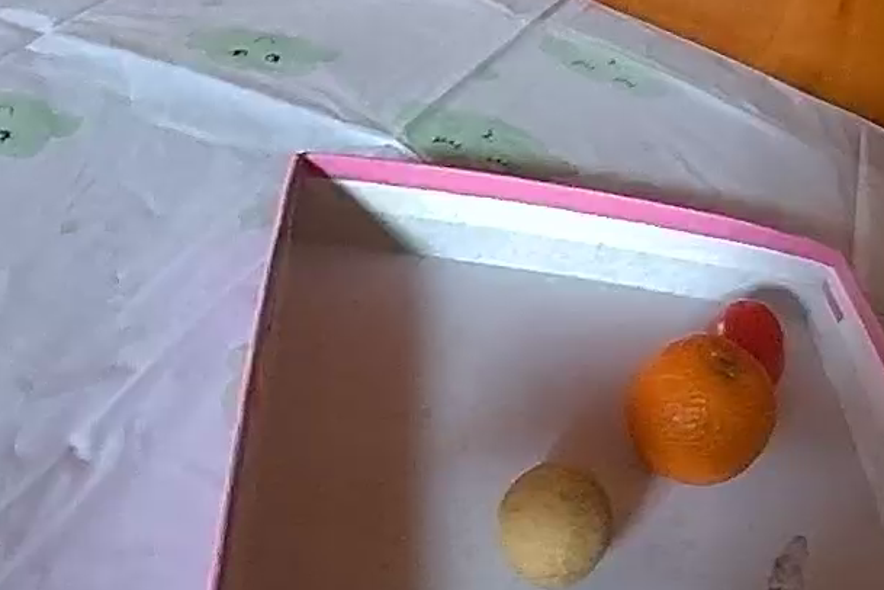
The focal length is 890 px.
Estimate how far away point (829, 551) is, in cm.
21.5
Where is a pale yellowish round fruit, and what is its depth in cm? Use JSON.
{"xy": [555, 523], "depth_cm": 18.5}
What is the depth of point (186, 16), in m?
0.377
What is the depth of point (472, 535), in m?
0.206
